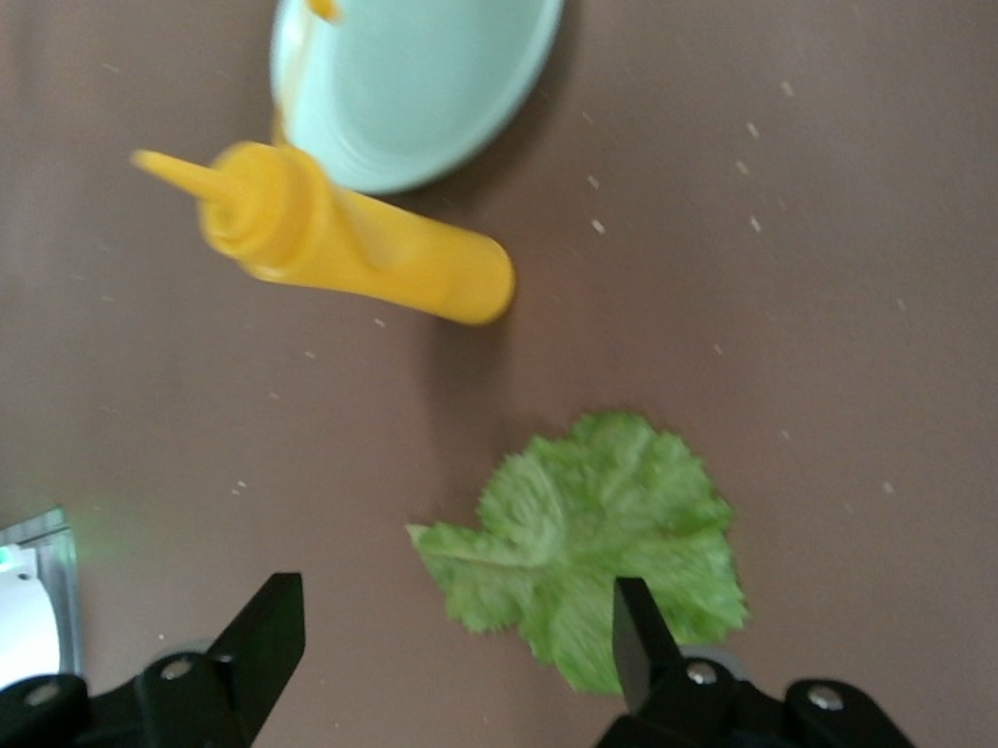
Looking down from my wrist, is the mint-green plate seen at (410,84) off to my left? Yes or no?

Yes.

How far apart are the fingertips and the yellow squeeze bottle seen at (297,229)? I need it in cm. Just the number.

12.8

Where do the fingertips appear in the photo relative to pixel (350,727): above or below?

Above.

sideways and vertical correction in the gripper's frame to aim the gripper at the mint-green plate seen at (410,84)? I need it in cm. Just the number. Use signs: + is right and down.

(-4.1, -20.7)

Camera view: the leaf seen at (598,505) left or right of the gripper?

right

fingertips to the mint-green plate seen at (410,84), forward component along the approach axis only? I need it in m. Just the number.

0.212

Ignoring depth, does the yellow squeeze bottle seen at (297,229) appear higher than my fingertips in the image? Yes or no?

Yes.

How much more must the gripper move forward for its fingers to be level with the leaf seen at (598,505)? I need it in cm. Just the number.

11.0

